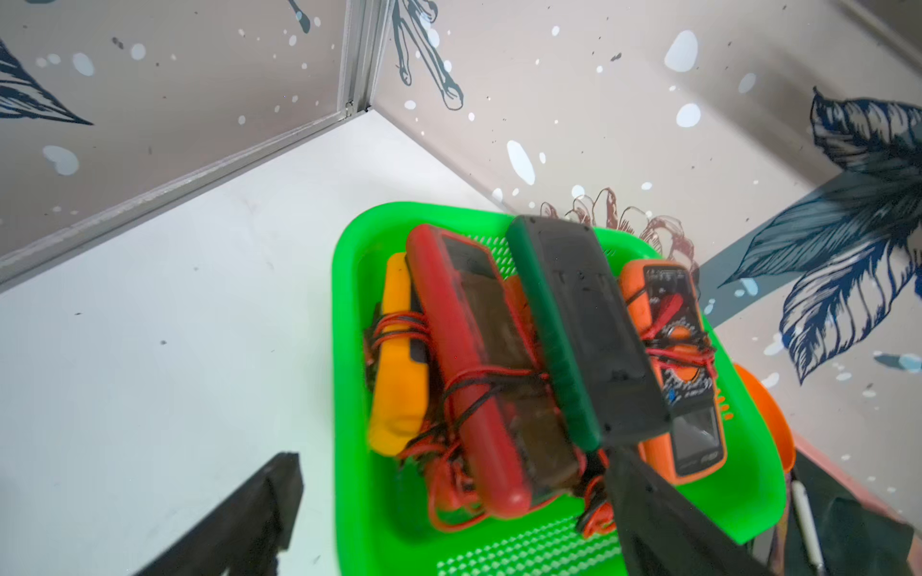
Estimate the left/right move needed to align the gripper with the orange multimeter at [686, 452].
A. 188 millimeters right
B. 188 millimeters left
A

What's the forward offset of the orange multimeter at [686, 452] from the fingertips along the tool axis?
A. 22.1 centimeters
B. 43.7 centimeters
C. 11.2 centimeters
C

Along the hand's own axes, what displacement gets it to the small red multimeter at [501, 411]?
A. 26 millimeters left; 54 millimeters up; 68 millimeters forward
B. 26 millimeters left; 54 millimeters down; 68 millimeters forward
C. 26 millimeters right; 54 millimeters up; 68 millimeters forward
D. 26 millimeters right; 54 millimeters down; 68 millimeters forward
D

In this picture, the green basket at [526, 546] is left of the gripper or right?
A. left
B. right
B

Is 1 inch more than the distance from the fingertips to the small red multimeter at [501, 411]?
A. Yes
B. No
B

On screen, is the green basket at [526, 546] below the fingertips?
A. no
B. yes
B

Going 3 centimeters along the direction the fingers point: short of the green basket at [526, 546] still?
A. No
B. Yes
B

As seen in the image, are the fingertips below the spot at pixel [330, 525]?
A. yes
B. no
B

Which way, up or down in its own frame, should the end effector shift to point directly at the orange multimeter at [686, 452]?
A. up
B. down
B

